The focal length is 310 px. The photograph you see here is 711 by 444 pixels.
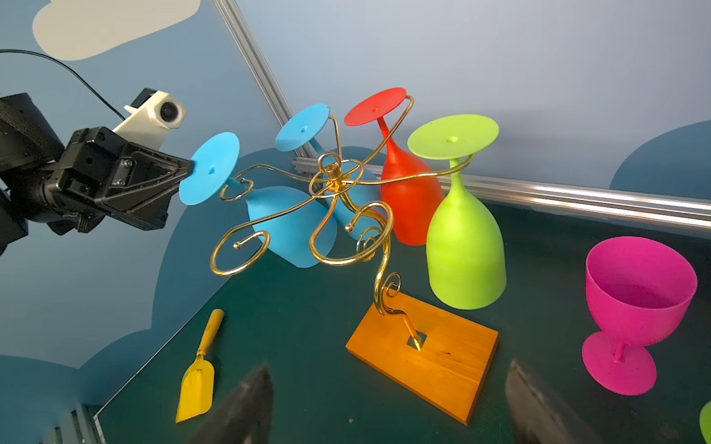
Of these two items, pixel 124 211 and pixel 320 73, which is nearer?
pixel 124 211

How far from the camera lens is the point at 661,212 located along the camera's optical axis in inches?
16.39

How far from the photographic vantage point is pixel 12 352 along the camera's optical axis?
2.150ft

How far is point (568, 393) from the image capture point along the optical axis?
1.238 feet

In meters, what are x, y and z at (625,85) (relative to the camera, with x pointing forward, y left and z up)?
(0.377, -0.363, 0.169)

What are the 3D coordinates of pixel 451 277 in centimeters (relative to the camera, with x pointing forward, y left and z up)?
(31.6, -10.2, -5.2)

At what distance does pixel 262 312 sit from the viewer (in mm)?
715

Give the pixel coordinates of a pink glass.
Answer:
(632, 312)

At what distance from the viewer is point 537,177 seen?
21.60 inches

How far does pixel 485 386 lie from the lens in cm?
42.2

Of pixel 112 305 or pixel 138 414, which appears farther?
pixel 112 305

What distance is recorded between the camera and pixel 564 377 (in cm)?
39.0

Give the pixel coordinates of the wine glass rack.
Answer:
[425, 355]

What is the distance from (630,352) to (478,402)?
201 mm

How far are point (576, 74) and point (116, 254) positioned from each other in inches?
36.71

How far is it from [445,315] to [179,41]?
798mm

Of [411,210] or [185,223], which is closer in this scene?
[411,210]

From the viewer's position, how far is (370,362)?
1.653ft

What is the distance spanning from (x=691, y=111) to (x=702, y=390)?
1.017 feet
